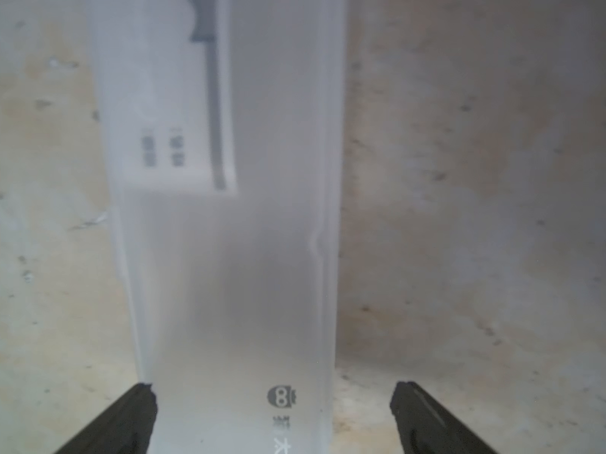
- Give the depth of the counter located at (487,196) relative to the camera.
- 10.4 centimeters, roughly.
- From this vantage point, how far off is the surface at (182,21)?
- That's 8.4 centimeters.
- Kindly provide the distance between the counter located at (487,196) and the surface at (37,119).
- My estimate is 17.0 centimeters.
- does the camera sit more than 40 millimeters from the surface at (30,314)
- Yes.
